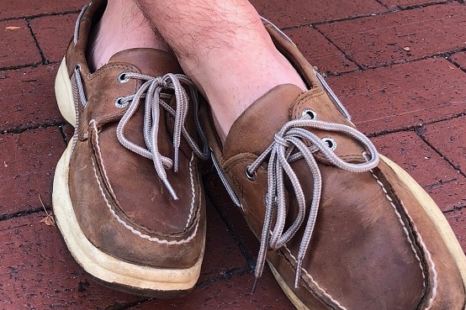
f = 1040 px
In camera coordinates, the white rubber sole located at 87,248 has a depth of 63.5 centimetres.
